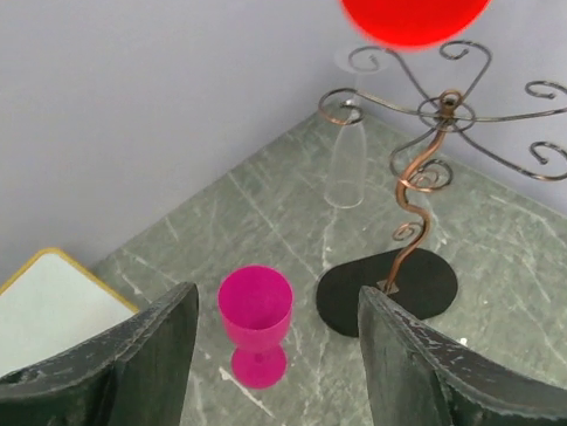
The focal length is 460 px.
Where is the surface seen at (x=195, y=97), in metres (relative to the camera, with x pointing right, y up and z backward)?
(-0.134, 0.176, -0.710)

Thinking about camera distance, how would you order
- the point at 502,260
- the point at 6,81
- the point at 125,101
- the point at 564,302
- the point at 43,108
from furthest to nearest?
1. the point at 502,260
2. the point at 564,302
3. the point at 125,101
4. the point at 43,108
5. the point at 6,81

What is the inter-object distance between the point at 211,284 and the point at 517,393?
0.645 meters

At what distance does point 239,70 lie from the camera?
0.752 m

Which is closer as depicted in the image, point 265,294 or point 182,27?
point 265,294

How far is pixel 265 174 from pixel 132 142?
0.906ft

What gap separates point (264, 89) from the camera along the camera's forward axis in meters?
0.826

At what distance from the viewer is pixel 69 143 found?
58.4 cm

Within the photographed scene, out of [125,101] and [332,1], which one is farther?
[332,1]

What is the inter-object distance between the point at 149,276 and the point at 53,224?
0.521 ft

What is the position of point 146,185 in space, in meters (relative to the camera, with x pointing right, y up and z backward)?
(-0.216, 0.043, -0.725)

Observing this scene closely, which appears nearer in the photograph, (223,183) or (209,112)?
(209,112)

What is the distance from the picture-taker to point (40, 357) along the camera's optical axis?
51.7cm

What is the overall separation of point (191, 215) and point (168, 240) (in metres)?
0.062

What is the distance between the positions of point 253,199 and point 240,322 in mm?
318

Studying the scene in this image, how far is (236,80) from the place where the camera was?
2.488 ft

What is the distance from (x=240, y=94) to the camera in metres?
0.783

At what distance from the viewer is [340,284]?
26.73 inches

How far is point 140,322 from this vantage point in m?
0.113

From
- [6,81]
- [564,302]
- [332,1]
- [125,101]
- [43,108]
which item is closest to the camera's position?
[6,81]

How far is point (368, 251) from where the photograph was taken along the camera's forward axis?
0.746m

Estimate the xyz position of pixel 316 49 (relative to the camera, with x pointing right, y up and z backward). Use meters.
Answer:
(0.061, 0.306, -0.877)

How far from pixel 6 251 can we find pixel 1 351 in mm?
146
